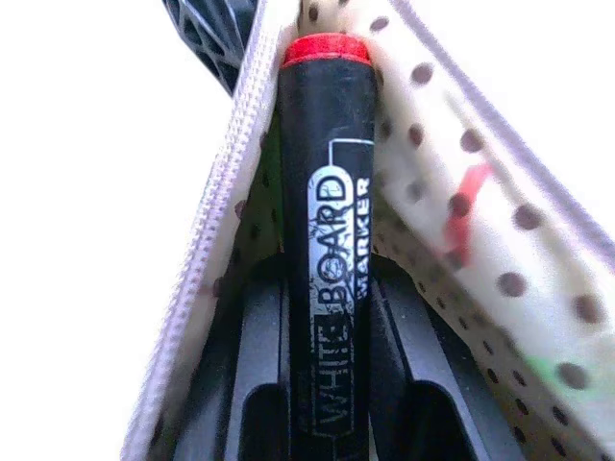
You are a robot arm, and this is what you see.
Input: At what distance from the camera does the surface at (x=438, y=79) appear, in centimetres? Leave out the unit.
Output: 6.9
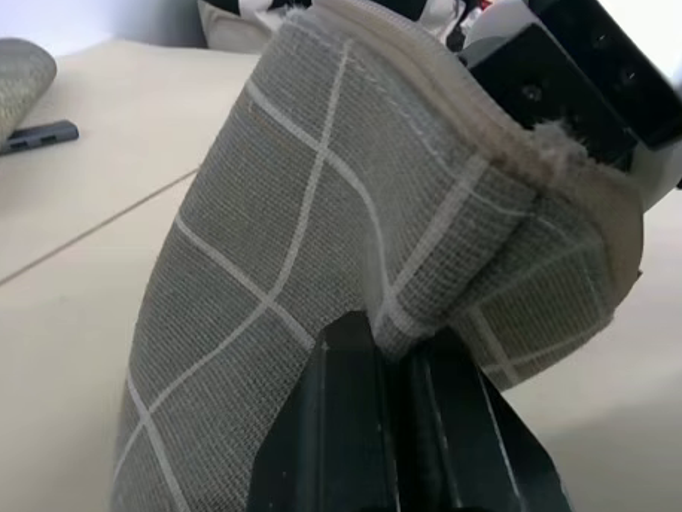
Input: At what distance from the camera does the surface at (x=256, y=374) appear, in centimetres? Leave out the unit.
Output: 10.6
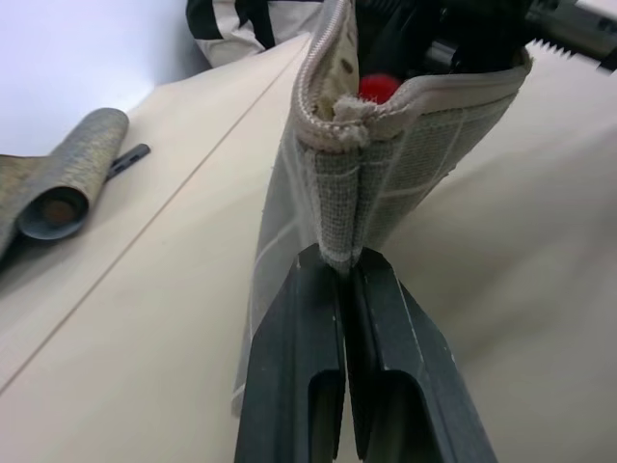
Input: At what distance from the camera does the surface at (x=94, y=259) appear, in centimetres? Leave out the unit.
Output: 28.9
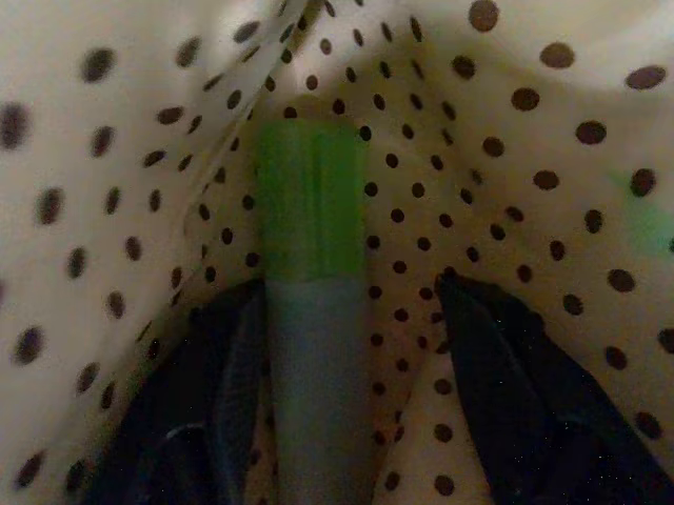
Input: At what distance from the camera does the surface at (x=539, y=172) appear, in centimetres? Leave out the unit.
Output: 8.3
